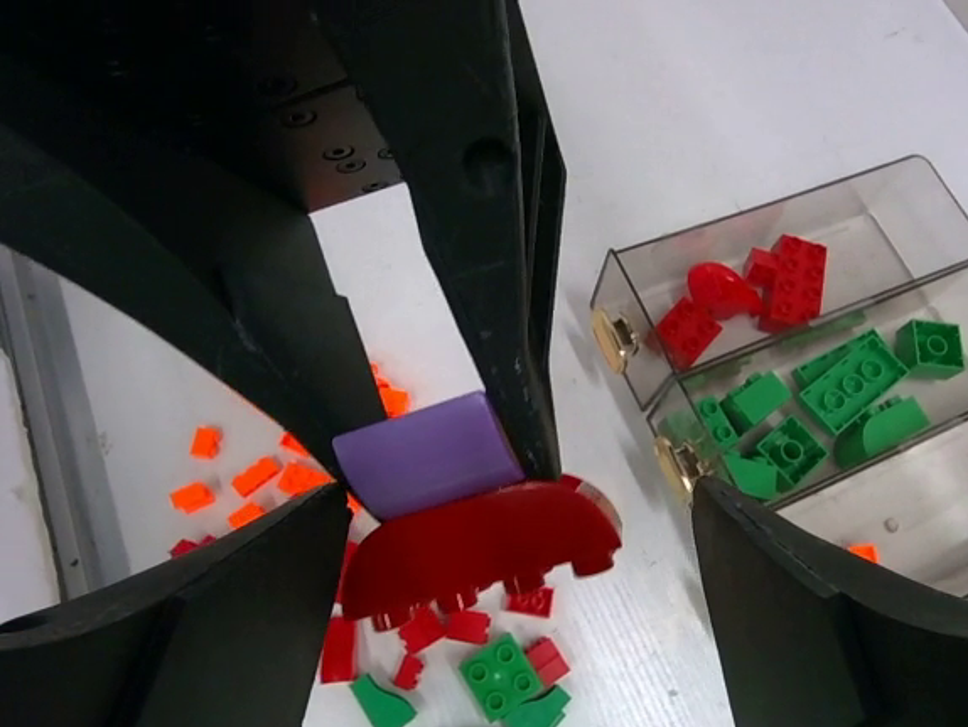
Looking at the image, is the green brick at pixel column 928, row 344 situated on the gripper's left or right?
right

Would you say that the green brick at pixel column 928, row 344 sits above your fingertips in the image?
yes

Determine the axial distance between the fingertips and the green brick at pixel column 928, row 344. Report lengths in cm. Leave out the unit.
21.7

